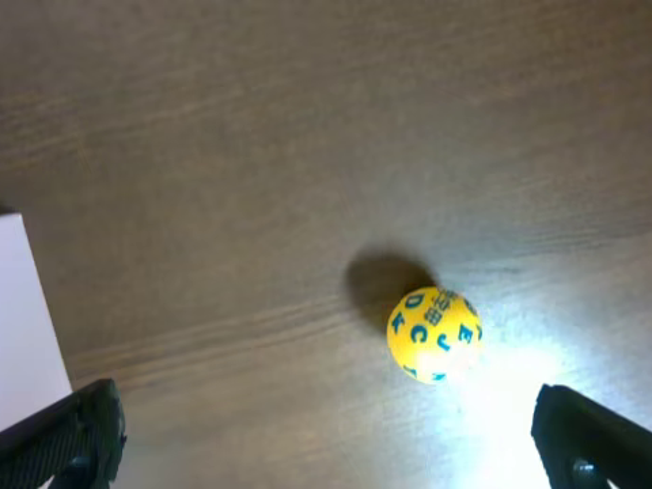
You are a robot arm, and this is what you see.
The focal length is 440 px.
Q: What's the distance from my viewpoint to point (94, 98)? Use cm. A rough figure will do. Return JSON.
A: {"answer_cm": 29}
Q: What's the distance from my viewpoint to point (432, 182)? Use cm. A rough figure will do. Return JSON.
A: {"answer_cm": 32}
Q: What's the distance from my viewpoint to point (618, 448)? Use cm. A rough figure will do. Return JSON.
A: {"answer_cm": 7}
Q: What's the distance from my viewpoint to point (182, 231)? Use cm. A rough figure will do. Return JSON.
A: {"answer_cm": 31}
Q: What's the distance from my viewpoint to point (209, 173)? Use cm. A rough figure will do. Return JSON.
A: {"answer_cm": 30}
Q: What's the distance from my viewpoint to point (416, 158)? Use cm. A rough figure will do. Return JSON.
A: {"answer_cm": 32}
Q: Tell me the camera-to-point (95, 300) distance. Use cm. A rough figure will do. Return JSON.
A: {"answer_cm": 31}
